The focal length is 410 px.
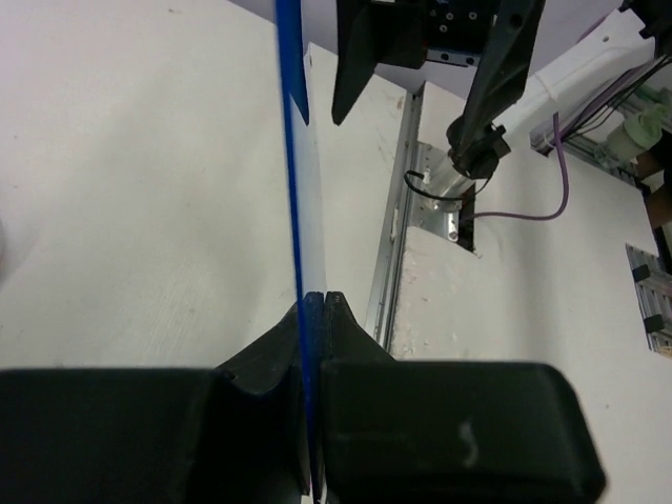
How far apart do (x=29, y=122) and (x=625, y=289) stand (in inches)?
39.22

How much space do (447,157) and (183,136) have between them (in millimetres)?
403

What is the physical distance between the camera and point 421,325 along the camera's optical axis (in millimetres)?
562

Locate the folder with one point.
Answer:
[290,157]

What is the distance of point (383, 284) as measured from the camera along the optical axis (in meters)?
0.581

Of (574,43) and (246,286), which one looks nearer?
(246,286)

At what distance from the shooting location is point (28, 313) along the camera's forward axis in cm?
40.2

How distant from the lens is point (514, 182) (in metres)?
0.810

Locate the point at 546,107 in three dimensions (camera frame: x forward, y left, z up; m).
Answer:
(0.531, -0.274, 0.188)

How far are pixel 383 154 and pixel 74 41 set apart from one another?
48.6 cm

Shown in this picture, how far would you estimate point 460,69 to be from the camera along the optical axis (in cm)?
83.9

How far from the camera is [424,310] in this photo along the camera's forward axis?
57.6 cm

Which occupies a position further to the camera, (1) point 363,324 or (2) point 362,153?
(2) point 362,153

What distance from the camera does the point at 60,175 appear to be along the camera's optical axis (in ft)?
1.571

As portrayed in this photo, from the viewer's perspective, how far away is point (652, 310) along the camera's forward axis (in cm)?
77.9

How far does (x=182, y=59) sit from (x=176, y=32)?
0.063 metres

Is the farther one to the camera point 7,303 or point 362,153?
point 362,153

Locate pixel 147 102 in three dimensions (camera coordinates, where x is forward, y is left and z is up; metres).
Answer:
(0.574, 0.263, 0.209)
